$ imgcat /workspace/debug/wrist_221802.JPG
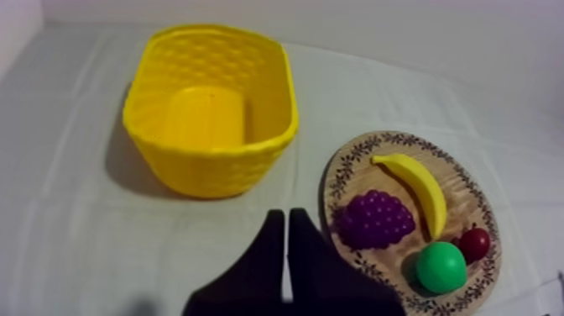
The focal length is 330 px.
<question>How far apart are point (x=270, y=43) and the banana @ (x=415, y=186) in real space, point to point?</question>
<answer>Looks like 304 millimetres.</answer>
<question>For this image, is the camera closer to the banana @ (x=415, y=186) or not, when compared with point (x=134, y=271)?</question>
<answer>No</answer>
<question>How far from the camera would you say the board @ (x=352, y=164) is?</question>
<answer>Somewhere near 480 millimetres.</answer>
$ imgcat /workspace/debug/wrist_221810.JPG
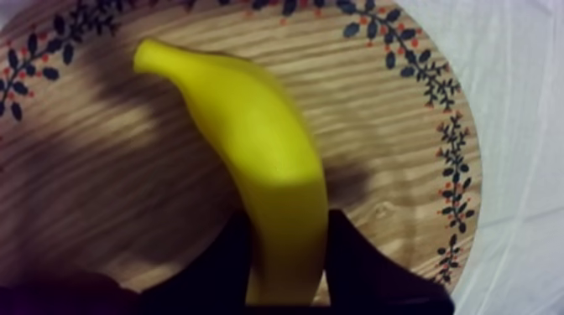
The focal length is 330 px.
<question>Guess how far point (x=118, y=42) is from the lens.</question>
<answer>105 millimetres, roughly.</answer>
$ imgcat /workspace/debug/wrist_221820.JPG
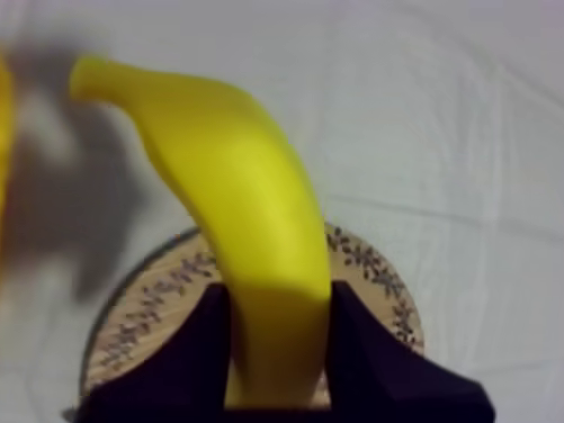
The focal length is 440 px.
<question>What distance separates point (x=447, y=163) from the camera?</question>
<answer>Its depth is about 441 millimetres.</answer>
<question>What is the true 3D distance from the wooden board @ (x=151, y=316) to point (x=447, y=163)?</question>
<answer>It comes to 331 millimetres.</answer>
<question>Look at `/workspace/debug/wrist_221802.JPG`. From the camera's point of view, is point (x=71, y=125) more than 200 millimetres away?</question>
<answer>Yes</answer>
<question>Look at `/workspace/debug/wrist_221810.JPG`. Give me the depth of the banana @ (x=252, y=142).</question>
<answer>That's 109 millimetres.</answer>
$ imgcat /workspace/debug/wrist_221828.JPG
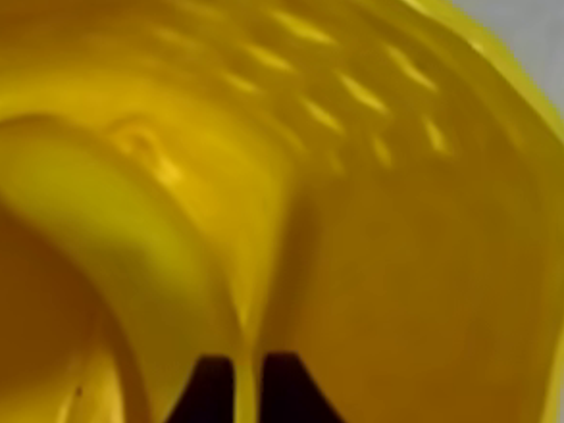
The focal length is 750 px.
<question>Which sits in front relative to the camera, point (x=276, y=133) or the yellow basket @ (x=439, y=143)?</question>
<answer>It looks like the yellow basket @ (x=439, y=143) is nearer.</answer>
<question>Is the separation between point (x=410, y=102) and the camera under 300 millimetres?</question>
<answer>Yes</answer>
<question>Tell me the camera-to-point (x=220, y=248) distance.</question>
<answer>It's roughly 243 millimetres from the lens.</answer>
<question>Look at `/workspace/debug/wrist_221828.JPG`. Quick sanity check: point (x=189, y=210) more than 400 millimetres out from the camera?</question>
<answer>No</answer>
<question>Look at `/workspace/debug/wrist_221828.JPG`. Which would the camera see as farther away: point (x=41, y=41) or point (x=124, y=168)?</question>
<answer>Farther: point (x=124, y=168)</answer>
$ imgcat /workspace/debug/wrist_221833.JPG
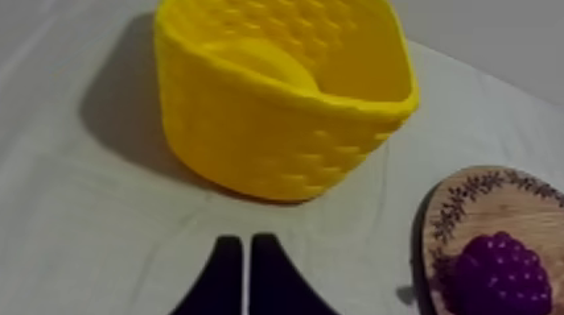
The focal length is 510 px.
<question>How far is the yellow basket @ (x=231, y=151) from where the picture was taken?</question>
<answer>The depth is 345 millimetres.</answer>
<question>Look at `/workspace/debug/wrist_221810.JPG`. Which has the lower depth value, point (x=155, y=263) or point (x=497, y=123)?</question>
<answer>Point (x=155, y=263) is in front.</answer>
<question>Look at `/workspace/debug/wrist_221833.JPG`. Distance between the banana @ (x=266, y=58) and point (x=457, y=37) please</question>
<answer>I'd say 327 millimetres.</answer>
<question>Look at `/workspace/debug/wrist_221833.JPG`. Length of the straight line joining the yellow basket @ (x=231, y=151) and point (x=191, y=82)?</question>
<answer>It's about 58 millimetres.</answer>
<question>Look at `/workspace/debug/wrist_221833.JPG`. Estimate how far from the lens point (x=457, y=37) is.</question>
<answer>The depth is 691 millimetres.</answer>
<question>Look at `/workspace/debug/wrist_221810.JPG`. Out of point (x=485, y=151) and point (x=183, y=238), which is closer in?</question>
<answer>It's point (x=183, y=238).</answer>
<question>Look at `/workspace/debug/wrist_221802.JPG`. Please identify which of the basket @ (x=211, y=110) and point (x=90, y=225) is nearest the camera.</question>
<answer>The nearer one is point (x=90, y=225).</answer>
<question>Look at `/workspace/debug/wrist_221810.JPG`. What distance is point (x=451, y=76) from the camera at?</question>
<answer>That's 148 millimetres.</answer>
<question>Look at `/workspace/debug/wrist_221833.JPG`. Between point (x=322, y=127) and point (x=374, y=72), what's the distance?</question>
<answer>I'd say 136 millimetres.</answer>
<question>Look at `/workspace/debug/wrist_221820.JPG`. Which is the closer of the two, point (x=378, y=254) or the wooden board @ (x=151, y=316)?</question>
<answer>It's the wooden board @ (x=151, y=316).</answer>
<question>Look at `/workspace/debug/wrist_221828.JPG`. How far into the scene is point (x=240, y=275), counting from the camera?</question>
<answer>It's 244 millimetres away.</answer>
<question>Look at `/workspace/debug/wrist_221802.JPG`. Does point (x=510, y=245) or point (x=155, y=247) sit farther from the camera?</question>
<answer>My answer is point (x=510, y=245).</answer>
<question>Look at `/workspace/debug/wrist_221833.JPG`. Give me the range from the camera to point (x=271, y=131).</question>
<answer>Point (x=271, y=131) sits about 323 millimetres away.</answer>
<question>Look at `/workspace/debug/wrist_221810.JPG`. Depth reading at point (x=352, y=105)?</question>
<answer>Somewhere near 141 millimetres.</answer>
